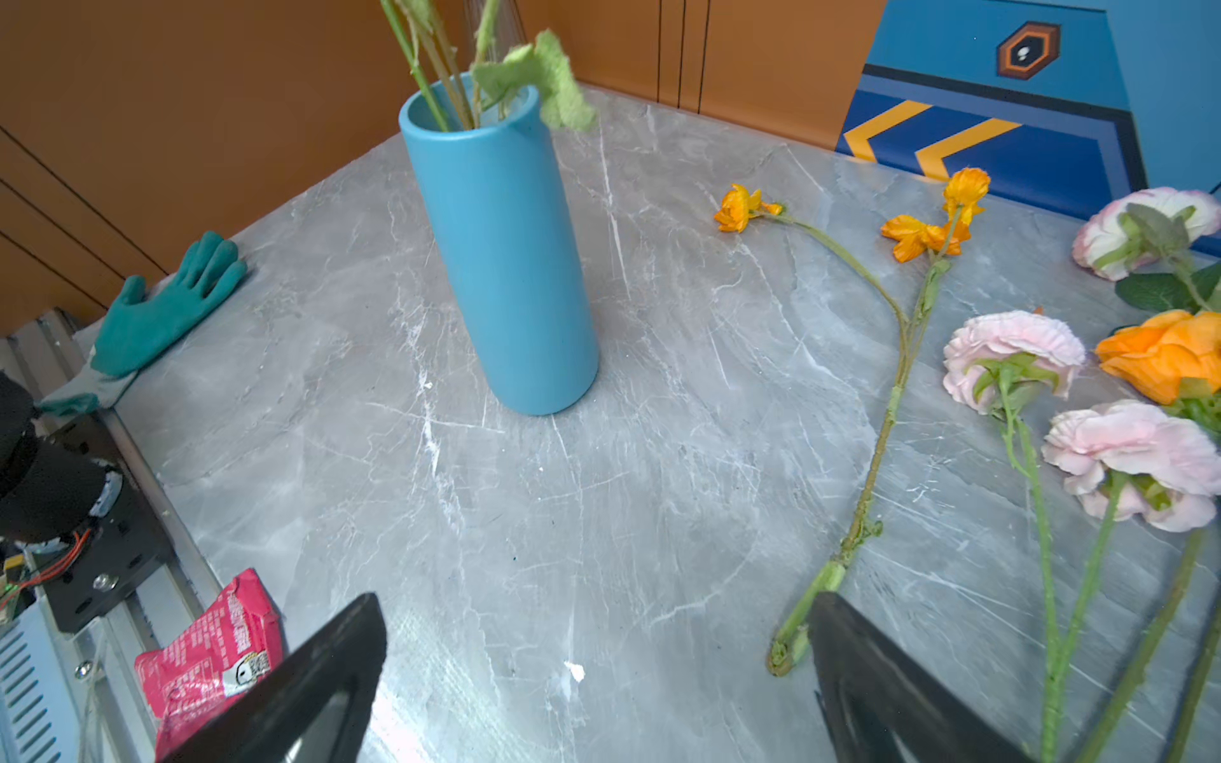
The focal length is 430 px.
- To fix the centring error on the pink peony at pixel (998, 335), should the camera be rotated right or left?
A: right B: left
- A
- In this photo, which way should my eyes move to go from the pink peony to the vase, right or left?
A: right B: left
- B
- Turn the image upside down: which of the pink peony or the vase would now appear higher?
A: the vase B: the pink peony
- B
